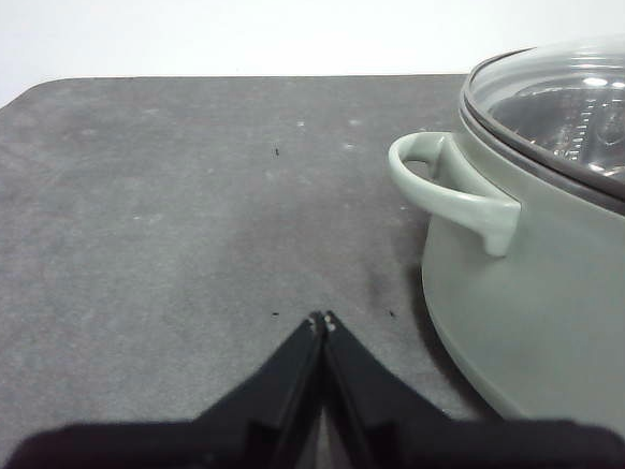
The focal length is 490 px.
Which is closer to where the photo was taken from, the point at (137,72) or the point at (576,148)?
the point at (576,148)
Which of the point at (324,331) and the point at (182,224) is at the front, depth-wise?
the point at (324,331)
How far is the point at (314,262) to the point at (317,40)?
about 19.3 in
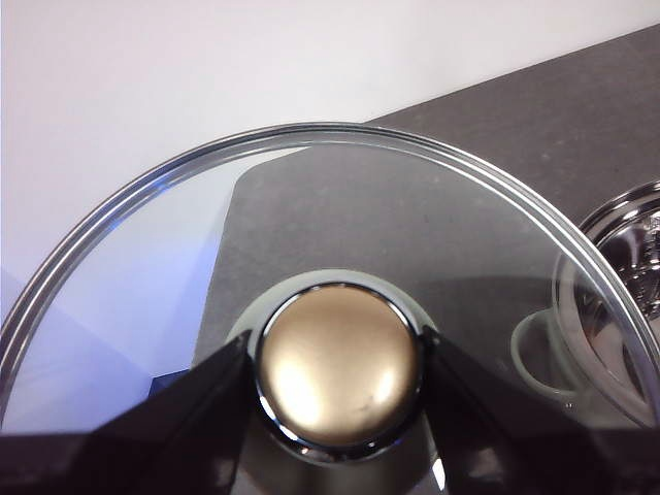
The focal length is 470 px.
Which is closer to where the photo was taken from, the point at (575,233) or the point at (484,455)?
the point at (484,455)
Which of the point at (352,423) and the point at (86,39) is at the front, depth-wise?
the point at (352,423)
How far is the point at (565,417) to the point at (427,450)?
about 1.5 in
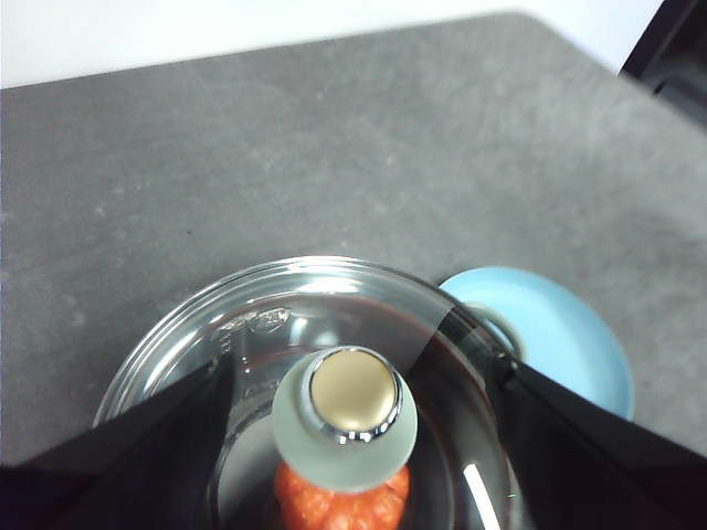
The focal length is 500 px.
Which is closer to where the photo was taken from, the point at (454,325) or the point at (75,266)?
the point at (454,325)
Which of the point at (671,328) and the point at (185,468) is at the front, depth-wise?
the point at (185,468)
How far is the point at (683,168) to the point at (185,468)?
about 33.2 in
